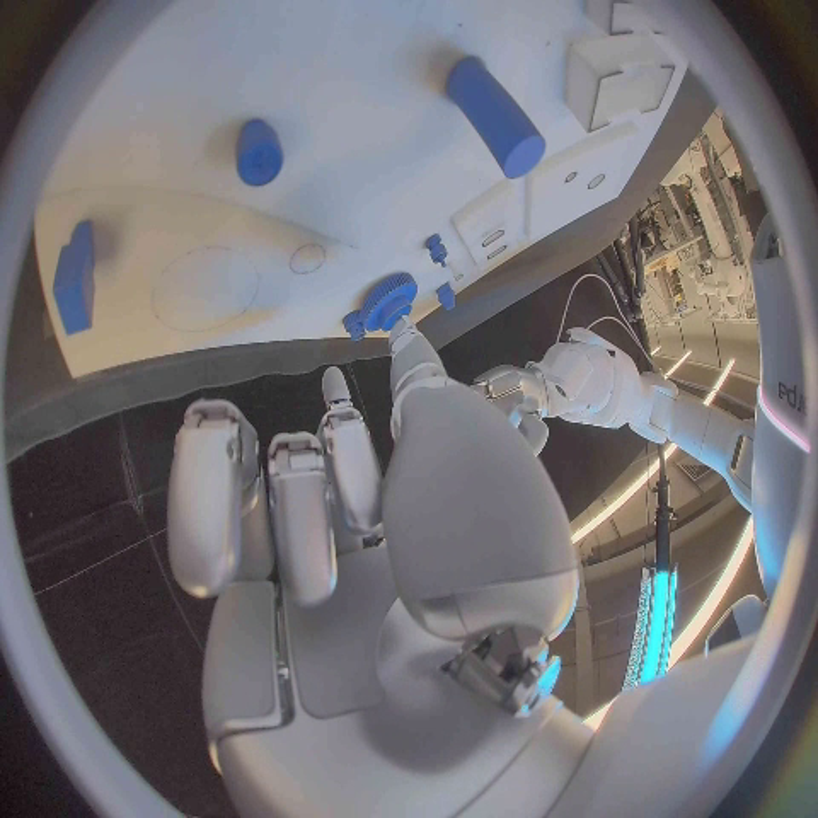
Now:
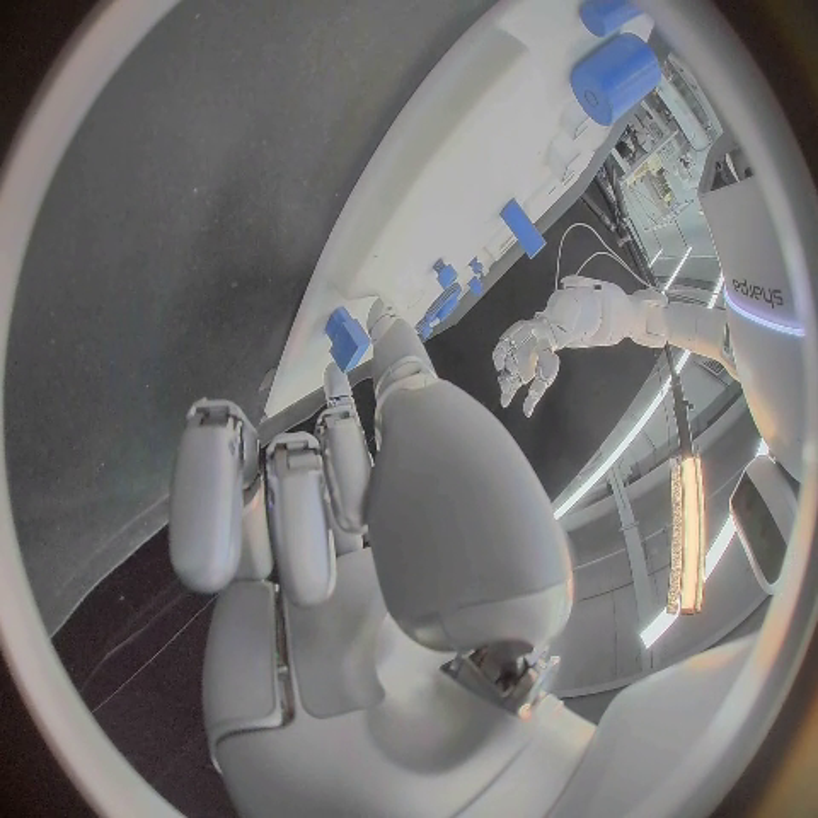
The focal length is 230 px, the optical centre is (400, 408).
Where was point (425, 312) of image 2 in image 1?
[353, 301]
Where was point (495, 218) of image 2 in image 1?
[437, 96]
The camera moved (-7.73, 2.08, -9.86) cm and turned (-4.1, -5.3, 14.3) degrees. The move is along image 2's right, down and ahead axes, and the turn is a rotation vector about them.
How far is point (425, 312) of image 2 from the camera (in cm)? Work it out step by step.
Match in image 1: (353, 301)
Lens distortion: too large to triangulate
Estimated depth ≈ 29.5 cm
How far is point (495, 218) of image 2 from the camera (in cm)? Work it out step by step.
Match in image 1: (437, 96)
Lens distortion: too large to triangulate
Estimated depth ≈ 14.4 cm
